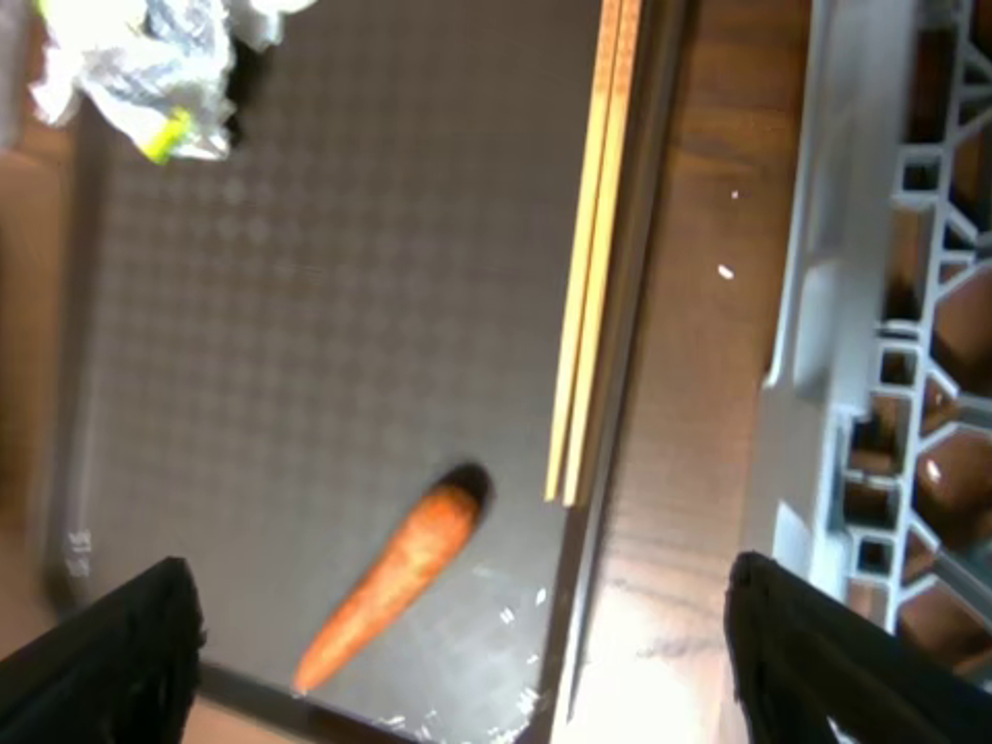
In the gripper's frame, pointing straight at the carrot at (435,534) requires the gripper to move down.
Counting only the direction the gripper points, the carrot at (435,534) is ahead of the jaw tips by 15cm.
